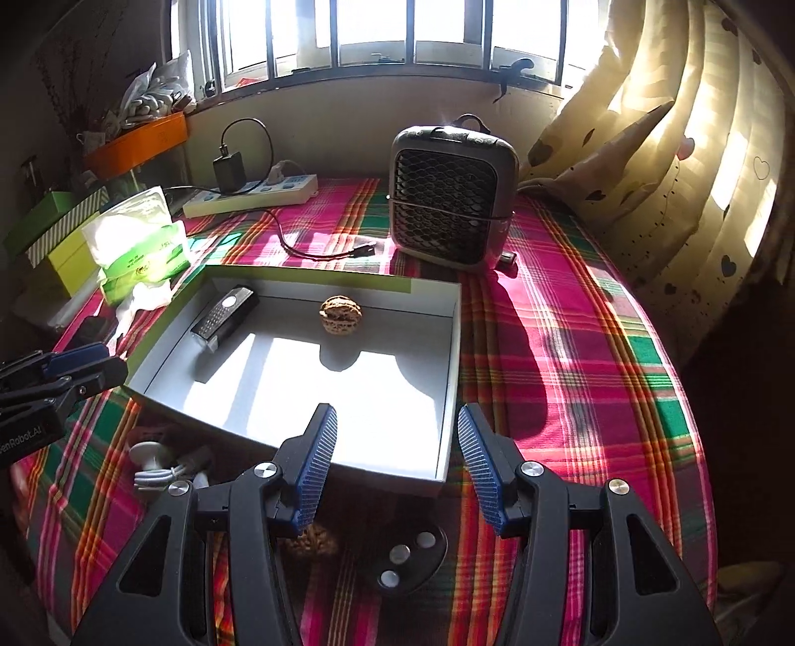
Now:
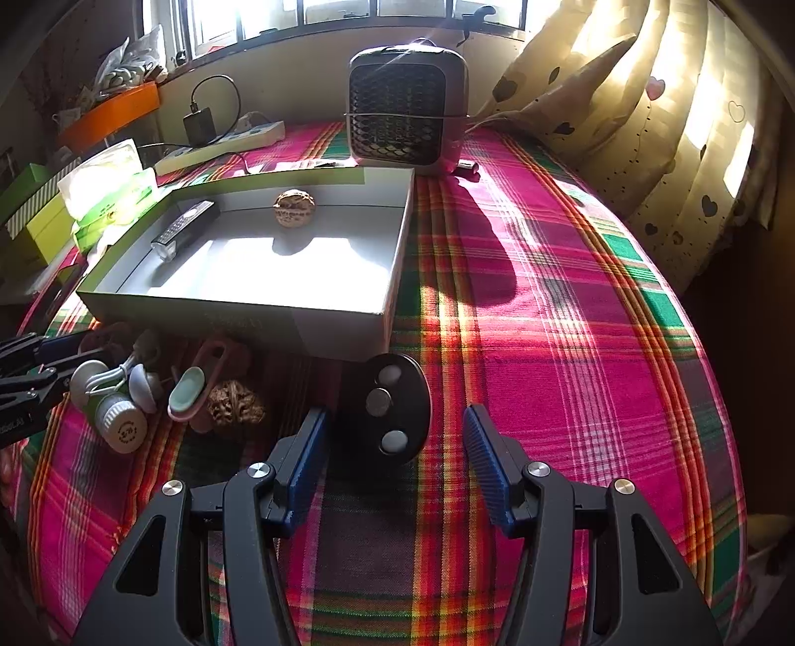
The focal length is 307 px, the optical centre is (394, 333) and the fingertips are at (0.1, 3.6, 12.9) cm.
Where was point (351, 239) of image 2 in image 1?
[398, 358]
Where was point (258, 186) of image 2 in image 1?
[300, 279]
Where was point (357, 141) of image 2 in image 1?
[399, 230]
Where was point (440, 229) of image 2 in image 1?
[482, 347]
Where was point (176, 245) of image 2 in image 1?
[218, 338]
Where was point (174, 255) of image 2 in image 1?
[216, 347]
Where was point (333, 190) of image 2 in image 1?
[379, 295]
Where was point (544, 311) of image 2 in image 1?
[568, 440]
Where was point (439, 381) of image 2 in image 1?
[476, 513]
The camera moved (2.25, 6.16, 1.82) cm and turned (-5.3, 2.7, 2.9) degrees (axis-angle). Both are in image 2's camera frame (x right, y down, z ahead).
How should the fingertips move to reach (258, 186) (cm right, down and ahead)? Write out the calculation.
In image 1: (300, 279)
Lens distortion: too large to triangulate
Depth: about 22.0 cm
Right of the camera: about -11.6 cm
Down from the camera: about -12.5 cm
Offset = (right, down, depth) - fingertips = (-11.6, -12.5, 22.0) - (0.1, 3.6, 12.9) = (-11.7, -16.1, 9.1) cm
Between the fingers? no
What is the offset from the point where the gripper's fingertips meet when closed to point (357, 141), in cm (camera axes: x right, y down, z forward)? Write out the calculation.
In image 1: (399, 230)
Lens distortion: too large to triangulate
Depth: about 25.2 cm
Right of the camera: about -3.6 cm
Down from the camera: about -18.5 cm
Offset = (right, down, depth) - fingertips = (-3.6, -18.5, 25.2) - (0.1, 3.6, 12.9) = (-3.7, -22.1, 12.3) cm
Between the fingers? no
